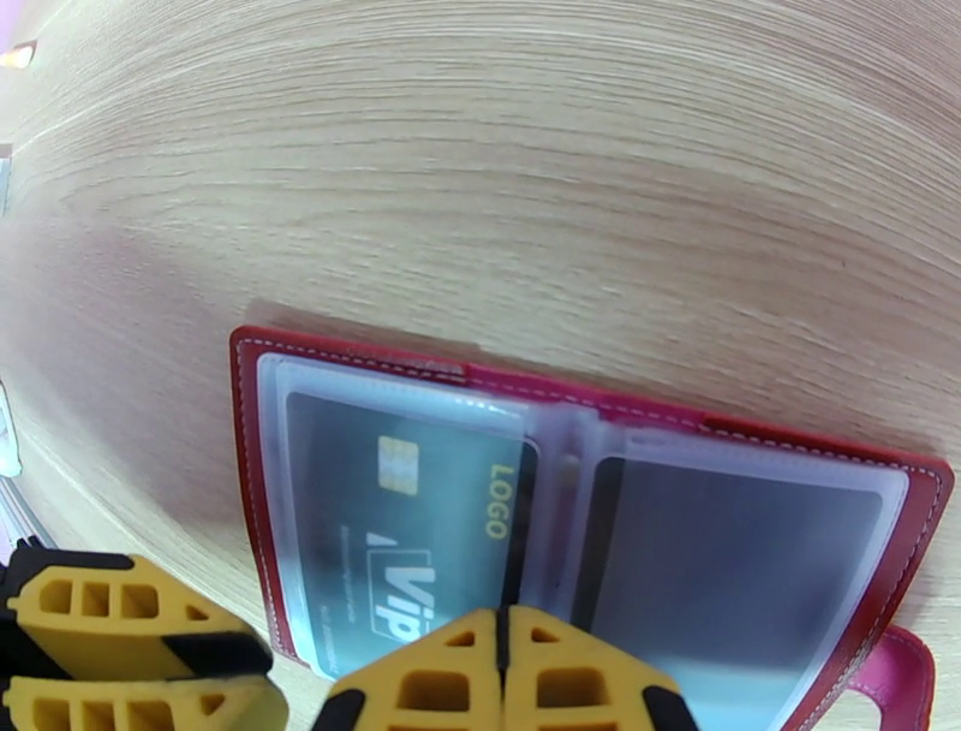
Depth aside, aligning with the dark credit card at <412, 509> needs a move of 2 cm left and 2 cm up.
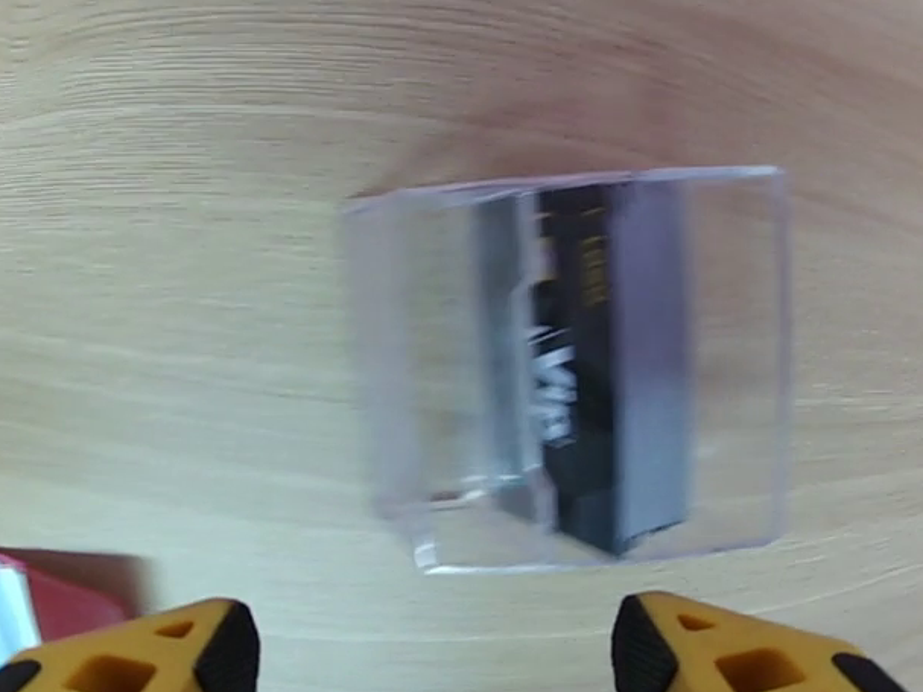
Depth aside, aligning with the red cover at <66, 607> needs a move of 15 cm left and 12 cm down.
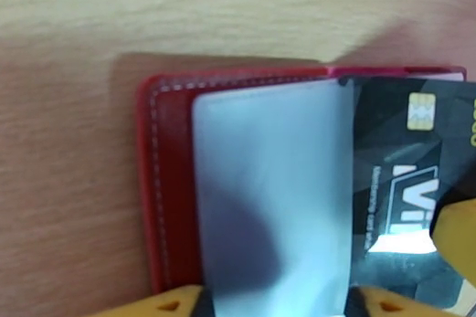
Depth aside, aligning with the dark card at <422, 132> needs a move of 4 cm right and 3 cm up.
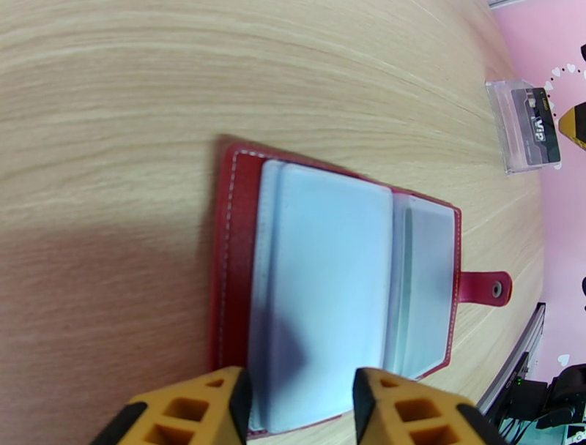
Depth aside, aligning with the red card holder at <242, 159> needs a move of 2 cm left and 6 cm up.
